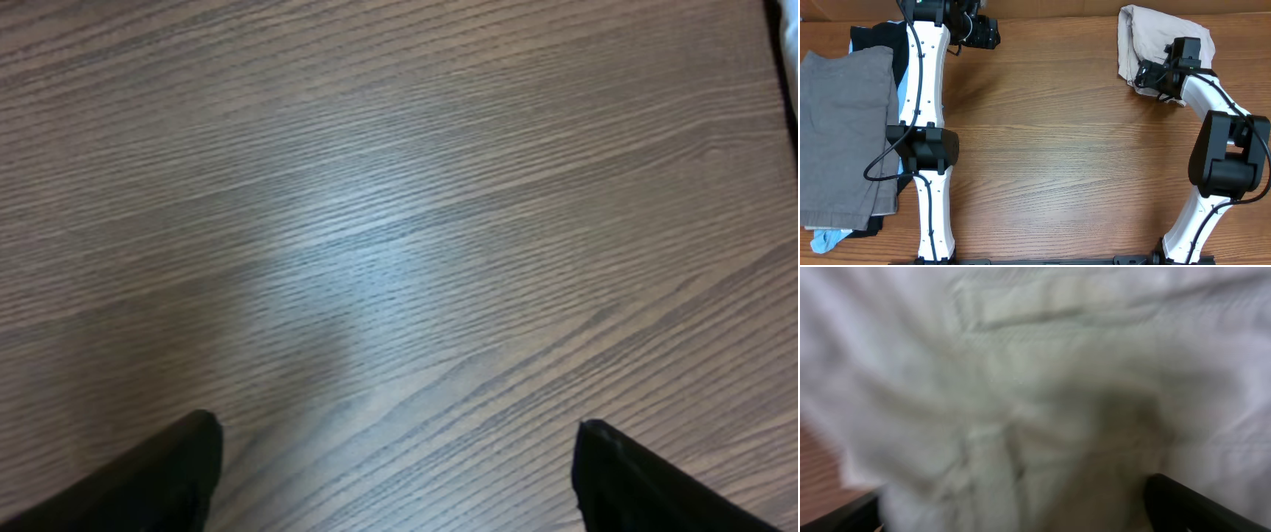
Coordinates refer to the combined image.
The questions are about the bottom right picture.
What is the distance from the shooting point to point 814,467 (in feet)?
0.50

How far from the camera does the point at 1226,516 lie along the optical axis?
60mm

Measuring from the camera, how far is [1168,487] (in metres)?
0.08

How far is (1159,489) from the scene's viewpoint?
8.5 cm

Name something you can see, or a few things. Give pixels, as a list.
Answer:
- beige fabric (1043,377)

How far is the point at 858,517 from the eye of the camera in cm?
6.2

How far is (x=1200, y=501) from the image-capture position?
0.07 meters

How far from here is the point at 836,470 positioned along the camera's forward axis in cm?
14.8
